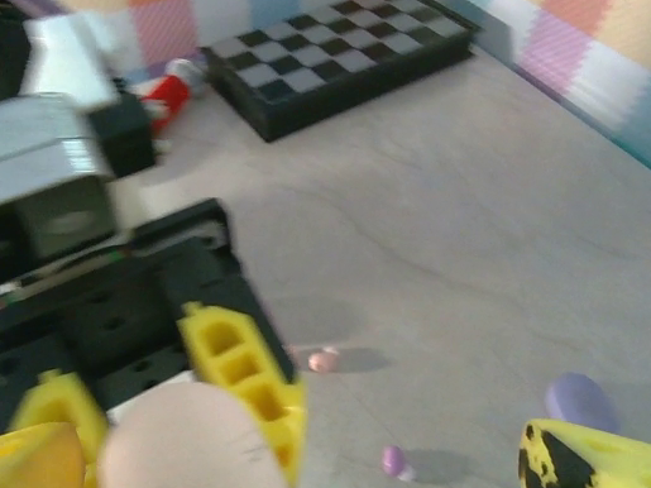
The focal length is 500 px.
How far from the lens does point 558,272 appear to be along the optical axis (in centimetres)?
50.3

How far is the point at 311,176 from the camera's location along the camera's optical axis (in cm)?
57.6

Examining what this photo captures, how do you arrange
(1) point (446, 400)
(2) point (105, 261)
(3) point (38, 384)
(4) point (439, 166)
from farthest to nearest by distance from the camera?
(4) point (439, 166) > (1) point (446, 400) > (2) point (105, 261) > (3) point (38, 384)

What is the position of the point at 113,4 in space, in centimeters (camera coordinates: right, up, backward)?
(-28.3, 31.9, -65.0)

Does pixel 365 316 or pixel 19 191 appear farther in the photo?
pixel 365 316

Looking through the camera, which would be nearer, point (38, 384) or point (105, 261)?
point (38, 384)

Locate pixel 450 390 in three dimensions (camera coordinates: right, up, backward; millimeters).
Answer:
(104, -122, -418)

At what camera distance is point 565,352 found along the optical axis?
1.463ft

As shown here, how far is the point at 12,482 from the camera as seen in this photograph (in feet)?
0.22

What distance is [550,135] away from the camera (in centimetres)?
63.9

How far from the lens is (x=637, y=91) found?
612 mm

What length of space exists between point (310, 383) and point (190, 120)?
0.39 m

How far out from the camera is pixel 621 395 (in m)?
0.42

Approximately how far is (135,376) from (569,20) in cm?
69.0

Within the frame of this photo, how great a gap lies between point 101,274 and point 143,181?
1.440 ft

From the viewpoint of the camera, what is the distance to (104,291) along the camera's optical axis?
15.0 cm

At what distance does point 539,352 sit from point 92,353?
0.39 metres

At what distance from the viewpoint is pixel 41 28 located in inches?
4.74

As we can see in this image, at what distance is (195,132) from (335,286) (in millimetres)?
287

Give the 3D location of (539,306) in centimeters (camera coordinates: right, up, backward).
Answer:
(19.9, -5.9, -47.5)

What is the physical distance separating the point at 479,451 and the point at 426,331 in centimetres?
10.9

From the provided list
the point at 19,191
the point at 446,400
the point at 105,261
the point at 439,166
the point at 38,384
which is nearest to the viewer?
the point at 19,191

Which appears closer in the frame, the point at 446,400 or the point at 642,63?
the point at 446,400
